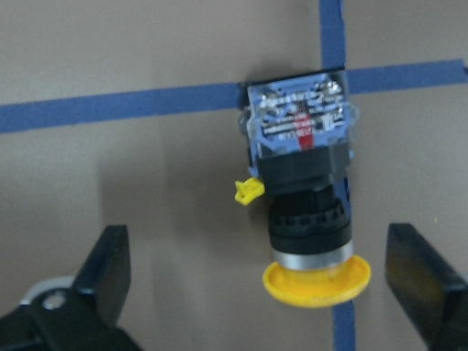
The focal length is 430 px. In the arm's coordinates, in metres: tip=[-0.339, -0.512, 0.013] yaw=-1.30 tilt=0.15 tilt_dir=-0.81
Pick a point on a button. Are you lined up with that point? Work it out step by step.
Button: at (301, 180)
Where the gripper would land: (250, 224)
Offset right in the picture ≈ 0.012 m
Offset up in the picture ≈ 0.025 m
Picture right, in the arm's axes = (cos(yaw), sin(yaw)) = (cos(-1.30), sin(-1.30)) = (0.267, -0.964)
Picture up, in the arm's axes = (-sin(yaw), cos(yaw)) = (0.964, 0.267)
Move = offset right × picture right + offset up × picture up = 0.012 × (0.267, -0.964) + 0.025 × (0.964, 0.267) = (0.027, -0.005) m
Goal = tip + move = (-0.339, -0.512) + (0.027, -0.005) = (-0.312, -0.517) m
Distance to move = √(0.027² + (-0.005)²) = 0.027 m
Lined up (within 0.02 m)? 0.027 ≥ 0.02, so no
